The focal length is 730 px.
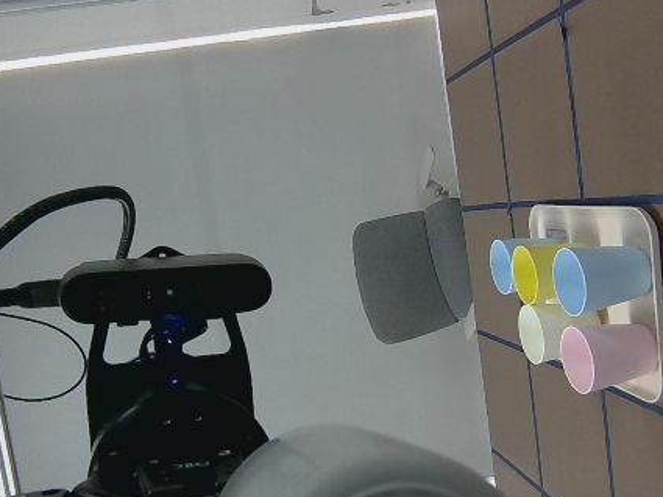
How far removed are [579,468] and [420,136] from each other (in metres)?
1.425

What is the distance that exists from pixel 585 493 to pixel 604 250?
42.1cm

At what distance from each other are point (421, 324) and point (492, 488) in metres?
1.990

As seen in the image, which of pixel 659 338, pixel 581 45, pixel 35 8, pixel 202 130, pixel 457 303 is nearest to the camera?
pixel 659 338

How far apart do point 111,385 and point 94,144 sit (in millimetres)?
2038

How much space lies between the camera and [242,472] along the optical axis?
0.193m

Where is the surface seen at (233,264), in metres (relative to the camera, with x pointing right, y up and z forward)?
(-0.042, -0.007, 0.306)

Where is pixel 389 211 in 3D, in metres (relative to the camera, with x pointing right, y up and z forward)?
(0.181, 0.117, 2.300)

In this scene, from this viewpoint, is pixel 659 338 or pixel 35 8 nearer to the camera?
pixel 659 338

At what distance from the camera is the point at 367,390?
2.324 meters

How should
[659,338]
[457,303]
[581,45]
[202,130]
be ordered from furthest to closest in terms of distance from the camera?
[202,130] → [457,303] → [581,45] → [659,338]

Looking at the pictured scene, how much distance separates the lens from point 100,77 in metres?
2.205

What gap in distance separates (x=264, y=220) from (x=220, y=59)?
0.506 metres

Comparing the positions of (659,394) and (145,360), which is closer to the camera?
(145,360)

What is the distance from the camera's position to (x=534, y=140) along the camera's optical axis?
41.15 inches

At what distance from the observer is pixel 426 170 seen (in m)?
2.303

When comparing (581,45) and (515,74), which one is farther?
(515,74)

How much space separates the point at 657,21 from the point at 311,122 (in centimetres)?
159.0

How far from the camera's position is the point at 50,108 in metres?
2.198

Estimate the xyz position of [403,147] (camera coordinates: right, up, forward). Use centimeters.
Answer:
(22.3, 31.6, 229.4)

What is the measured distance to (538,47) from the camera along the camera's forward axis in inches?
38.91

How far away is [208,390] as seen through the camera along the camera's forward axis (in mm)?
285

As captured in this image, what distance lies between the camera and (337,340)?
2.308 metres
